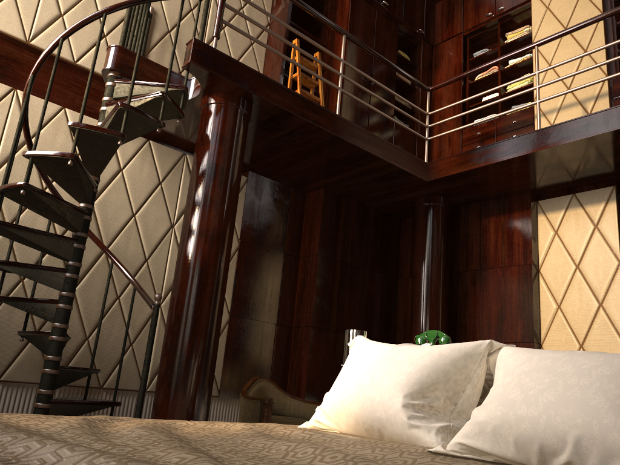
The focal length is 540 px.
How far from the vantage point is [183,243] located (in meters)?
3.10

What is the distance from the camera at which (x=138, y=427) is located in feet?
3.51

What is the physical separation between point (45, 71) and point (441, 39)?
13.1 feet

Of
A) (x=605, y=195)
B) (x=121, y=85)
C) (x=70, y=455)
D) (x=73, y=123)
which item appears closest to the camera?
(x=70, y=455)

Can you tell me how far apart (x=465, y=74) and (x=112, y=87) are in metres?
2.76

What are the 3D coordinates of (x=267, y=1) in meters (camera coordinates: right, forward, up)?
(-0.39, 4.96, 2.13)

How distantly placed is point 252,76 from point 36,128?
1.43 meters

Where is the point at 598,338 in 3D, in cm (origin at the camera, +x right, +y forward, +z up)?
(204, 380, -75)

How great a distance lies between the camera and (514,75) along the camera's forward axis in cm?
524

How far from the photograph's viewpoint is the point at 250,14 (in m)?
4.80

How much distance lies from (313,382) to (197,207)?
1.91 meters

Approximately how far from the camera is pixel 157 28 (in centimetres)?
413

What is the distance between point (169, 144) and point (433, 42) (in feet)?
10.7

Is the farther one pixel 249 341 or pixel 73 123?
pixel 249 341

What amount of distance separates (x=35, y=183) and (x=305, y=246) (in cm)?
219

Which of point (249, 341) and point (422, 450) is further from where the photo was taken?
point (249, 341)

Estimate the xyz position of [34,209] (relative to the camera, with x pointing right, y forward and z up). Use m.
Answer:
(-1.45, 2.84, 0.12)

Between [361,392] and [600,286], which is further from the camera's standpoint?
[600,286]

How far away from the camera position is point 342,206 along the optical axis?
15.9 feet

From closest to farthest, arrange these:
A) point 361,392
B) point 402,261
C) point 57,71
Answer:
point 361,392
point 57,71
point 402,261

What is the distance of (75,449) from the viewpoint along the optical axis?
688 millimetres

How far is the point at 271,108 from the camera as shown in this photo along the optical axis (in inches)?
136

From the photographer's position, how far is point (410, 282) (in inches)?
200
